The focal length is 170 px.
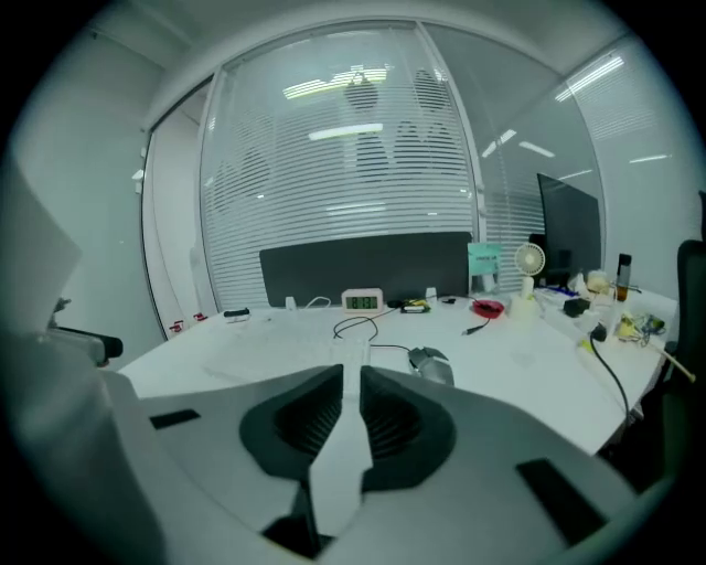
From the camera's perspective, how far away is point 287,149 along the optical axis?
0.559 meters

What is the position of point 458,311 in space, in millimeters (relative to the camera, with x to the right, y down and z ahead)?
(329, 90, 475)

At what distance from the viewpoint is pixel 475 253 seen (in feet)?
1.707

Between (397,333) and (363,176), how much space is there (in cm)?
56.1

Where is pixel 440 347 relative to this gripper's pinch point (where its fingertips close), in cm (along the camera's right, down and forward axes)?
(19.4, 8.6, 21.9)

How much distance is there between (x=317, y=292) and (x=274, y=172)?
1.775 ft

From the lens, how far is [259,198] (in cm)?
60.9

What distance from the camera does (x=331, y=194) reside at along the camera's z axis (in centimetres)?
58.6

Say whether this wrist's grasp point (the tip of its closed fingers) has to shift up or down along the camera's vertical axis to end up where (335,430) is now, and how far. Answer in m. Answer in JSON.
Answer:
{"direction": "down", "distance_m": 0.141}

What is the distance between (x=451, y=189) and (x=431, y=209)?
121 millimetres

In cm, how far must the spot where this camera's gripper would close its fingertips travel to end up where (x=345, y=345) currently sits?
23.6

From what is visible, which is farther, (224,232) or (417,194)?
(224,232)

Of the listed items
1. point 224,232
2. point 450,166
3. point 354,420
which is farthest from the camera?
point 224,232

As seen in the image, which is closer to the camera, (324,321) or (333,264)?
(324,321)

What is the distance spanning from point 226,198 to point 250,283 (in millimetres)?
427

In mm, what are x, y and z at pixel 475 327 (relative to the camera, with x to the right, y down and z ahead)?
(301, 109, 352)

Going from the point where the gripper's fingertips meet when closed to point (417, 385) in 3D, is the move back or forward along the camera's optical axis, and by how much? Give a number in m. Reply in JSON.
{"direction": "back", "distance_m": 0.029}

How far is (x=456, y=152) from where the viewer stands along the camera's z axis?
501 mm

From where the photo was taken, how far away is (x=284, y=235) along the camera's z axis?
24.87 inches

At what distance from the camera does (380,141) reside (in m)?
0.527

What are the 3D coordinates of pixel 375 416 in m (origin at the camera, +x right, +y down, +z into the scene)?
(0.013, 0.081, 0.084)

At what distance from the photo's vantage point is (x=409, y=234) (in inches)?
21.08

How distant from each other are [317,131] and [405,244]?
0.592 m

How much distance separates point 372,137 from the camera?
52.6cm

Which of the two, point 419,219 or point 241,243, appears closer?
point 419,219

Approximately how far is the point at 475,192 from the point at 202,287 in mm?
1326

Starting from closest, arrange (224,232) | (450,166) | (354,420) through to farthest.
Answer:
1. (354,420)
2. (450,166)
3. (224,232)
